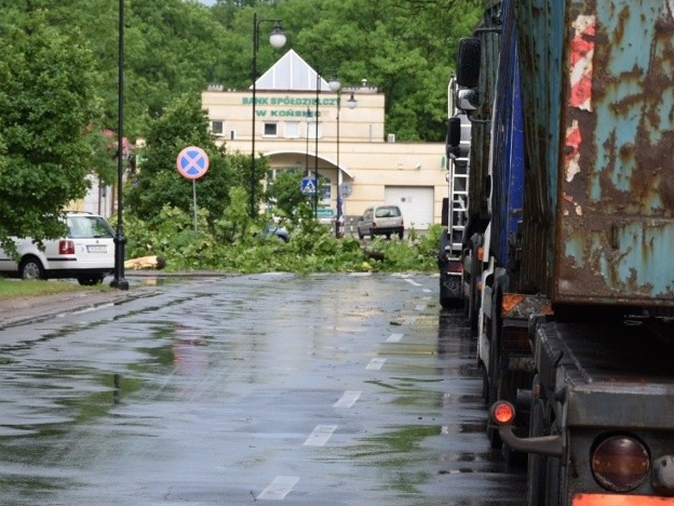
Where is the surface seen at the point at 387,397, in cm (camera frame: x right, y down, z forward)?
(42, 121, 1582)

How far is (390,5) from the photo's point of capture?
3223 cm

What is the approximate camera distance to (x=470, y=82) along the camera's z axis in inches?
530

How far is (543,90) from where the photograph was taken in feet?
23.1

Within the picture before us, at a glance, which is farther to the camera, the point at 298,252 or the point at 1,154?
the point at 298,252

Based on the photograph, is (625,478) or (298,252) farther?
(298,252)

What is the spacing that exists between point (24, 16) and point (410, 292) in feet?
91.8

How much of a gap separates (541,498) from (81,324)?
17.6 meters

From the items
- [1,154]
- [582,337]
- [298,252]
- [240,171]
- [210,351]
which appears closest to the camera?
[582,337]

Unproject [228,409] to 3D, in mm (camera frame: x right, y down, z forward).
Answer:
(-845, 1215, 14685)

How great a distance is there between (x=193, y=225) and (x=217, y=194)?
17.9 meters

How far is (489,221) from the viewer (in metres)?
15.2

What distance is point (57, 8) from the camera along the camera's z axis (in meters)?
66.7

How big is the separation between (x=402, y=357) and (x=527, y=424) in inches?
429

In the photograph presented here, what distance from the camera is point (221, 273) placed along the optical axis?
45.8m

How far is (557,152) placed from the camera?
611 centimetres

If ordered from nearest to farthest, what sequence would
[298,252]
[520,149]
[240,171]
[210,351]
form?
[520,149], [210,351], [298,252], [240,171]

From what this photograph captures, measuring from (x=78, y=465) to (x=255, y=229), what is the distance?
41.0 m

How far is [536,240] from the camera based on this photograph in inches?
306

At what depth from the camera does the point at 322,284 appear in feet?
131

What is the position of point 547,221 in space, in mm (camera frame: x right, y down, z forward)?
(758, -115, 6805)

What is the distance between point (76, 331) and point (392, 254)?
28602 mm

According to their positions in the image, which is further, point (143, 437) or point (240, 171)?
point (240, 171)
